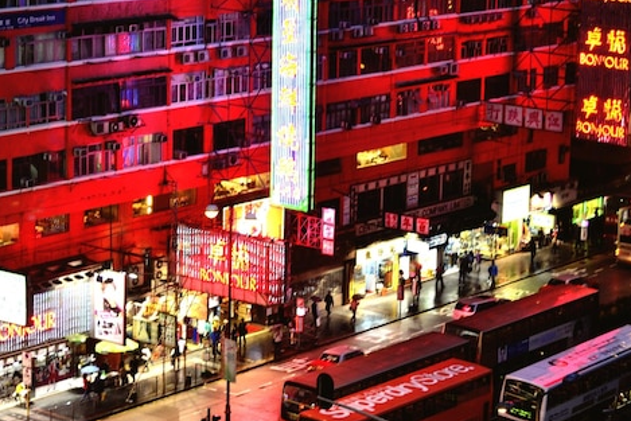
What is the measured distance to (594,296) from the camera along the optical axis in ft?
256

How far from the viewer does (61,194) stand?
240 ft

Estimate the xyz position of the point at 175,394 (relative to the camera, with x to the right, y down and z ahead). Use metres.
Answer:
(-6.05, 7.97, 73.74)

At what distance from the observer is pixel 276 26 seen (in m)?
76.7

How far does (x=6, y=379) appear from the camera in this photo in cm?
7122

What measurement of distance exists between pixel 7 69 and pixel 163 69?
886 centimetres

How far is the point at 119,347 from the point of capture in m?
73.5

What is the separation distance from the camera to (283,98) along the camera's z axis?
3032 inches

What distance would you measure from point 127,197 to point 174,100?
519cm

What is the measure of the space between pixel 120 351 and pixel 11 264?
6.00 m

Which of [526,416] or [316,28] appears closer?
[526,416]

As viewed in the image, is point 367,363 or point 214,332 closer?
point 367,363

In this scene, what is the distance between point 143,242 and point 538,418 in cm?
2229

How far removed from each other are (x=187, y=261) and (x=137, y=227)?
281 cm

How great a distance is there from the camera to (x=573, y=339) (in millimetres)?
76684

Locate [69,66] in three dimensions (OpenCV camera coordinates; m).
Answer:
(-10.52, -6.15, 72.70)

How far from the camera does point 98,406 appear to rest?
7158cm

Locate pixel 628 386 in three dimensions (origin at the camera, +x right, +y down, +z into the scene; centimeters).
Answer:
(1272, 715, 6901)

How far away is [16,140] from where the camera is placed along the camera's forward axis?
233 feet

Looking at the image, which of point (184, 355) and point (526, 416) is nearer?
point (526, 416)

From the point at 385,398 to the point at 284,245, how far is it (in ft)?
46.2
